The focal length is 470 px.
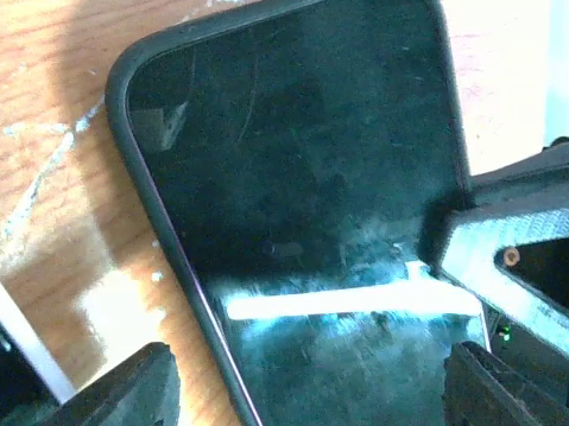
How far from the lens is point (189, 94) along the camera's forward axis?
89 millimetres

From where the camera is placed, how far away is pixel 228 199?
0.099 meters

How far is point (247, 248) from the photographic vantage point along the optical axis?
10.4 cm

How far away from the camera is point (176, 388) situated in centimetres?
10.1

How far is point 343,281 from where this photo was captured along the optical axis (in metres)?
0.115

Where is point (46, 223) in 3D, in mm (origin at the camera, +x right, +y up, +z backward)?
(-44, -2, -87)

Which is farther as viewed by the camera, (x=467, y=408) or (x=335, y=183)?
(x=335, y=183)

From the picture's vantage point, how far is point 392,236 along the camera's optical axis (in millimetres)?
115

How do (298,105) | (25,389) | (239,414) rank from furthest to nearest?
(239,414) → (298,105) → (25,389)

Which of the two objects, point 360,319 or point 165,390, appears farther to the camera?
point 360,319

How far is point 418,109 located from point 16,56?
8.1 cm

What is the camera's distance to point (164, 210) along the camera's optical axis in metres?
0.094

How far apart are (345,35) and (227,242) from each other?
0.051 metres

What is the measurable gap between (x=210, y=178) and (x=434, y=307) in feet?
0.236

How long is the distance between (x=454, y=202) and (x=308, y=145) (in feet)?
0.143

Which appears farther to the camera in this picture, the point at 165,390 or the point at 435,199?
the point at 435,199

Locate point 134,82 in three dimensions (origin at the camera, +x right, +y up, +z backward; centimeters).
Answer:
(-2.7, 2.4, -8.6)

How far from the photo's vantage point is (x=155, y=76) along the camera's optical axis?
0.284 ft

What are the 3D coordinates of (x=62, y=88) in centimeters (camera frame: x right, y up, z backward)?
(-4.0, 2.3, -8.6)

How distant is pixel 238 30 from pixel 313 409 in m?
0.095

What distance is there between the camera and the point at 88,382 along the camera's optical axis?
0.323 feet

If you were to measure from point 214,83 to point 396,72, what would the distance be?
4.0cm

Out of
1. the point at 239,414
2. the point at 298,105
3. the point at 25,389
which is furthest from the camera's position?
the point at 239,414
